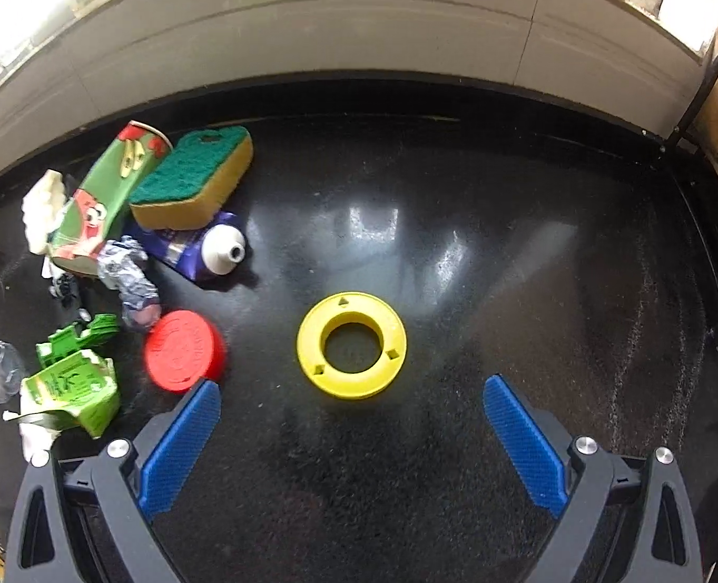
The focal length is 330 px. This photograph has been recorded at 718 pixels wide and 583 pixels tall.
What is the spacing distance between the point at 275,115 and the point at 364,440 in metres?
0.280

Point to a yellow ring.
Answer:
(351, 353)

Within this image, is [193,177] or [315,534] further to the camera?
[193,177]

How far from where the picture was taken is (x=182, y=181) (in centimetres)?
17.8

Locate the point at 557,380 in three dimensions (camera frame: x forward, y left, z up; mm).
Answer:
(171, -126, -56)

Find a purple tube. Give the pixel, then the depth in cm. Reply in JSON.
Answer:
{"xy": [204, 250], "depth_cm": 18.0}

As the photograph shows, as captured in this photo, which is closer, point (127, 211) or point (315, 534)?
point (315, 534)

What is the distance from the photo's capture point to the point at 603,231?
0.217 meters

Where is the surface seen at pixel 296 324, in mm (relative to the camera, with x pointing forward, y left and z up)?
(189, 37, -19)

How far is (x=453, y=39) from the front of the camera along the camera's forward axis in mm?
199

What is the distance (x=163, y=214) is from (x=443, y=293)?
188mm

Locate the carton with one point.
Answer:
(72,392)

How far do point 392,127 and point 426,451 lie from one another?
25.3 centimetres

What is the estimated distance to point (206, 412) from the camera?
98 mm

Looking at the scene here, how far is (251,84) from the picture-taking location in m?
0.236

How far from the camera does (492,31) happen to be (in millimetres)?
185

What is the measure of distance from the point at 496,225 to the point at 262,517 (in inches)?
9.59

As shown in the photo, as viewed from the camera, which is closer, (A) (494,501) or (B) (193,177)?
(A) (494,501)

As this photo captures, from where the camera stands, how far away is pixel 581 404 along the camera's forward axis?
0.538ft

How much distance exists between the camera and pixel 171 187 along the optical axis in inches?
7.00

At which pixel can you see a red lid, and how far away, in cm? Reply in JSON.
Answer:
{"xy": [184, 358], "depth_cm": 16.3}

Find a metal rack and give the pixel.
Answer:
(708, 86)
